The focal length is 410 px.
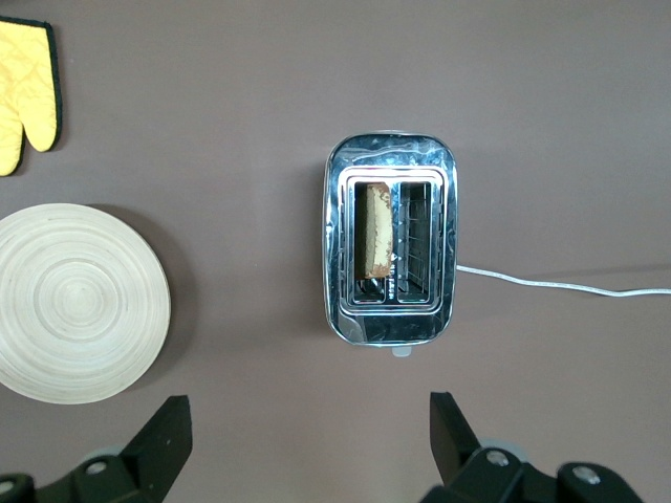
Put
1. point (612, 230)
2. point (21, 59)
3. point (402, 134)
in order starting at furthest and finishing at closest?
point (612, 230) > point (21, 59) > point (402, 134)

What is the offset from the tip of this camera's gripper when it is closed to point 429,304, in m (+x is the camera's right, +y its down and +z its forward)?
(0.118, 0.001, 0.315)

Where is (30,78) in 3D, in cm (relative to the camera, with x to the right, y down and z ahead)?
(-44.5, -25.4, 58.3)

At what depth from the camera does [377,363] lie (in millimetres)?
667

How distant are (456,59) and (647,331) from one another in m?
0.555

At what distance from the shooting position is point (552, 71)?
63.2 centimetres

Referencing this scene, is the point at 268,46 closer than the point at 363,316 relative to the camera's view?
No

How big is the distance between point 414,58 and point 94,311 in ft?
2.046

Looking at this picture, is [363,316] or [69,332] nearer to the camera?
[363,316]

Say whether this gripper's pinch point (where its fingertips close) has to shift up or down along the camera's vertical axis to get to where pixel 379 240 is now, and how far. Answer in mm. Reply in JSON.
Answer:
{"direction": "up", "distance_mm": 74}

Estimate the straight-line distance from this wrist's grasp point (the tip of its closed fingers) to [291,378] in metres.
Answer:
0.524

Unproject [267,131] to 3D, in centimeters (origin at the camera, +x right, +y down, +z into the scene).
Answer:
(-10.8, -18.7, 62.2)

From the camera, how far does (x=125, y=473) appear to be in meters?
0.103

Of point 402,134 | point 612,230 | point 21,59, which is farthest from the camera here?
point 612,230

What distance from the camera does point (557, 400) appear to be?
687mm

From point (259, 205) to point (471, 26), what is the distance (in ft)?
1.406

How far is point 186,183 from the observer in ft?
2.054

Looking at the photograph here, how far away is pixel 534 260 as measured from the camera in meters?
0.661

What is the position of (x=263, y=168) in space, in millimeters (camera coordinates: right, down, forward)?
(-115, -132, 628)

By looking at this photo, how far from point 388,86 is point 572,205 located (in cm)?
35.5

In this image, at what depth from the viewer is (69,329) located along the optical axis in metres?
0.621

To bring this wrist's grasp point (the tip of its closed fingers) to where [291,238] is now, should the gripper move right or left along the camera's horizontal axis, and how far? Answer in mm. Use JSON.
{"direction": "left", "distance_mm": 62}

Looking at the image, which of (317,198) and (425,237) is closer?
(425,237)

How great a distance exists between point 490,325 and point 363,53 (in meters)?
0.477

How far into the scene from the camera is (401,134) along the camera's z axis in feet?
1.492

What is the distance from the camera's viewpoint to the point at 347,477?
2.242 ft

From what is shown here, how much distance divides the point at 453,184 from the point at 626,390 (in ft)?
1.742
